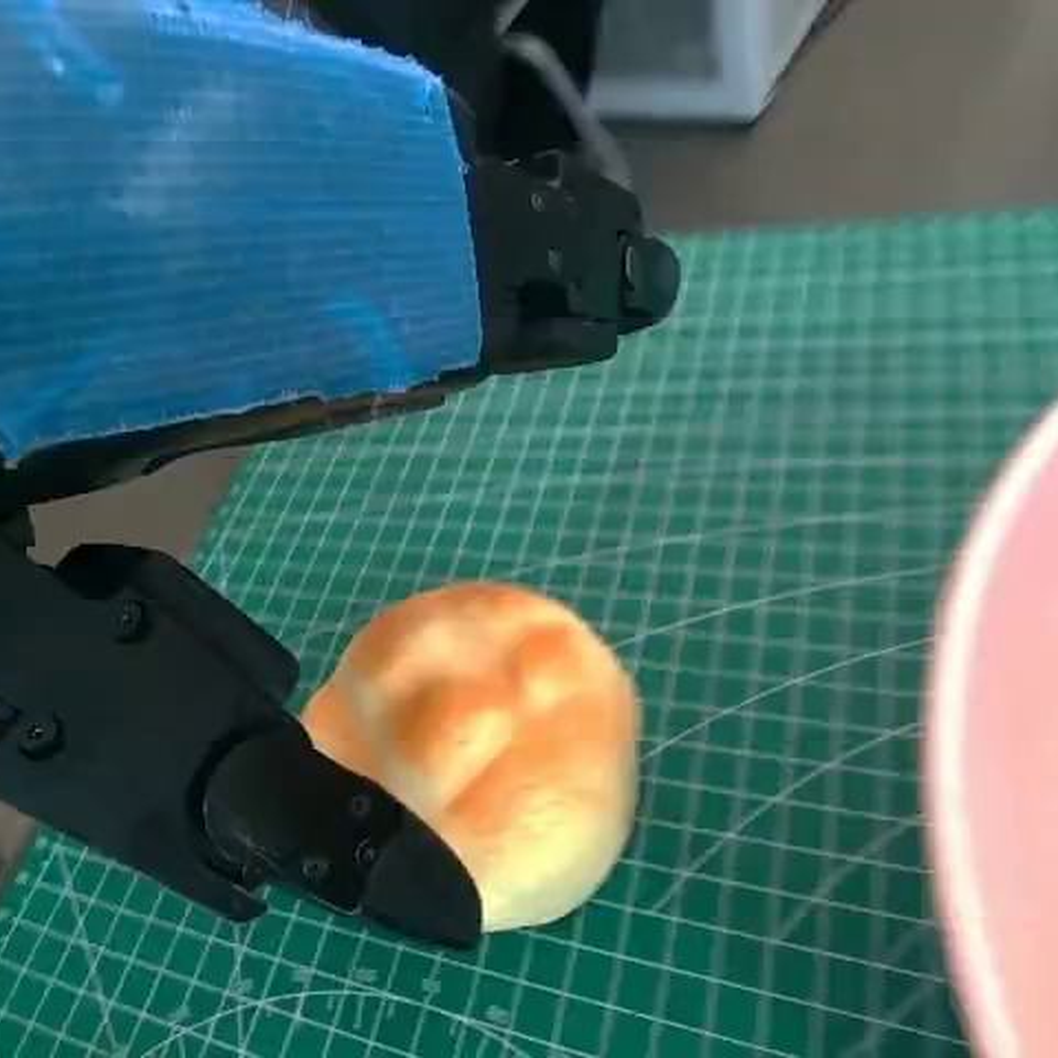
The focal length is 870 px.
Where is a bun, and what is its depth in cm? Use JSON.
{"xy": [490, 743], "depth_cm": 16.9}
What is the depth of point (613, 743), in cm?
17.8
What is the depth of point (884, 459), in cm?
23.9
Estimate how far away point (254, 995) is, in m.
0.200
